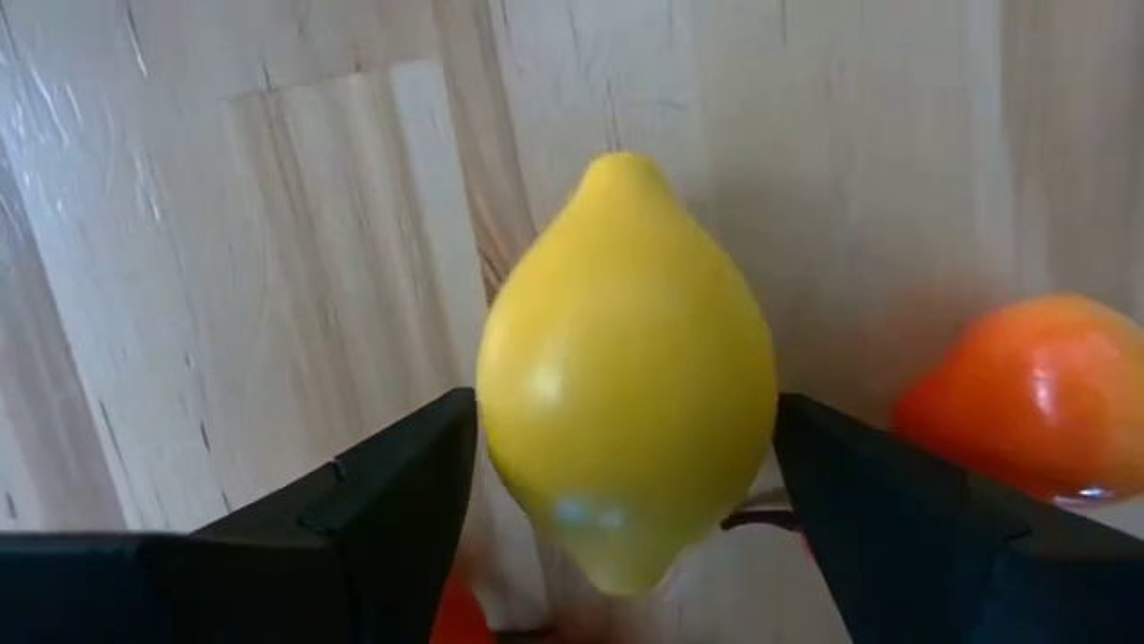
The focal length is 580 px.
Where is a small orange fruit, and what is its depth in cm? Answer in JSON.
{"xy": [1037, 394], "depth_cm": 8.4}
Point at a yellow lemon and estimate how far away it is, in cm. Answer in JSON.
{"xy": [626, 374], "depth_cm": 7.5}
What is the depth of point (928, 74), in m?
0.099
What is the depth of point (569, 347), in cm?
7.7
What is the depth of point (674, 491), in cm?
7.9
